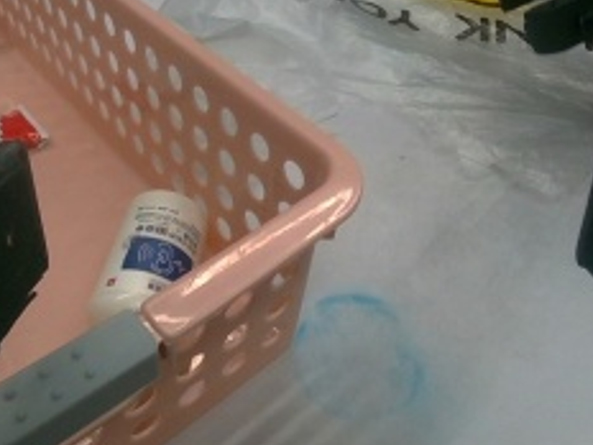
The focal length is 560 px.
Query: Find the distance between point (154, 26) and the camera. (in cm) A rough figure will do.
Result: 18
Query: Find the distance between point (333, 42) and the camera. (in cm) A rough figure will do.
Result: 34
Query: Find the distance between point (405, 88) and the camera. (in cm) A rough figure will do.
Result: 31
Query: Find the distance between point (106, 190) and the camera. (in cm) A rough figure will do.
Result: 24
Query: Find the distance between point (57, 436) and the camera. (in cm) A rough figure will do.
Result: 10
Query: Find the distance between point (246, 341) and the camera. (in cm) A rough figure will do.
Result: 16
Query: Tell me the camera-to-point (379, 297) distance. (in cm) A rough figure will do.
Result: 21
